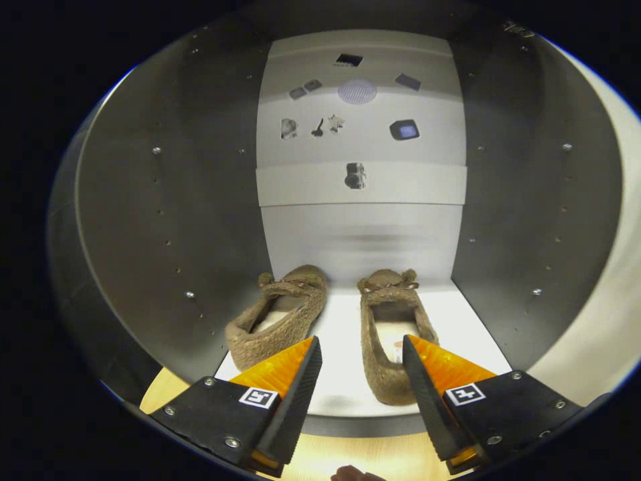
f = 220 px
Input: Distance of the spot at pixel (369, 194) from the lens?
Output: About 31.9 centimeters from the camera.
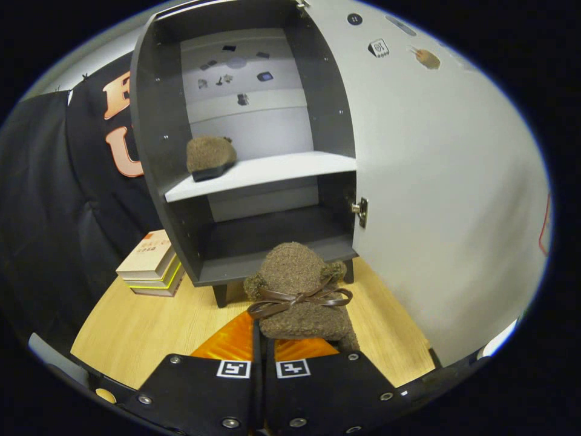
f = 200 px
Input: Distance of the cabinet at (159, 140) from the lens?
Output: About 25.7 centimeters from the camera.
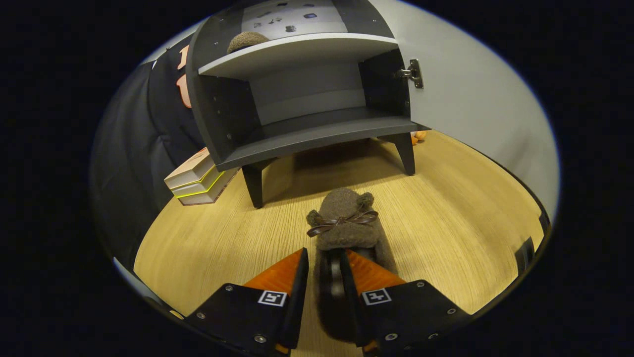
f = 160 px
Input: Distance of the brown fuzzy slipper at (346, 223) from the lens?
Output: About 14.6 centimeters from the camera.
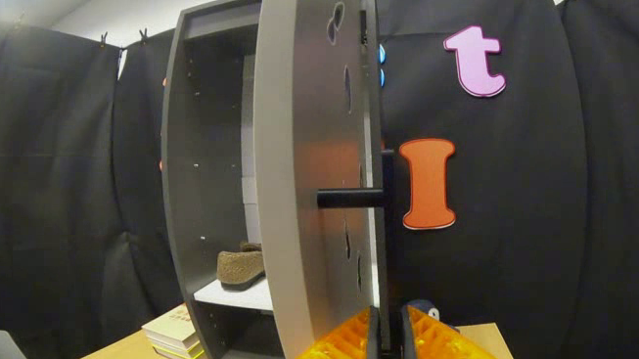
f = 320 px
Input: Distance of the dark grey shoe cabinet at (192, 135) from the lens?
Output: About 59.0 centimeters from the camera.
